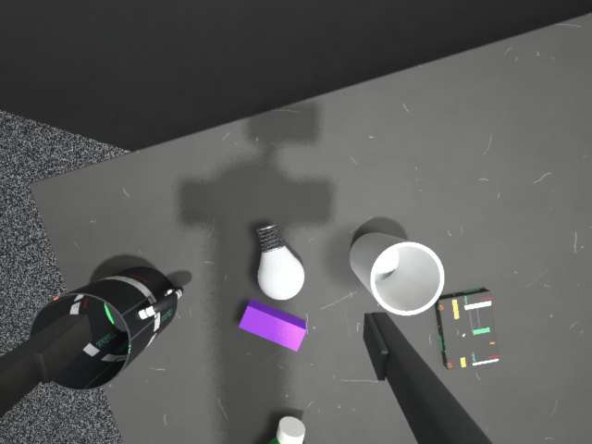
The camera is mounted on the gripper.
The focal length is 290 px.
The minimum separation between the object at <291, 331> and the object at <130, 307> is 7 cm.
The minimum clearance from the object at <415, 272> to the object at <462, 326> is 6 cm.
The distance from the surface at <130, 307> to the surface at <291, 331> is 16 cm.
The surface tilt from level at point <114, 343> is 90°.
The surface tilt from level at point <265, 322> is 0°.
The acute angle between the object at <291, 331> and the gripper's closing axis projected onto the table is 24°.
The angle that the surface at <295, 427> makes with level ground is 90°.
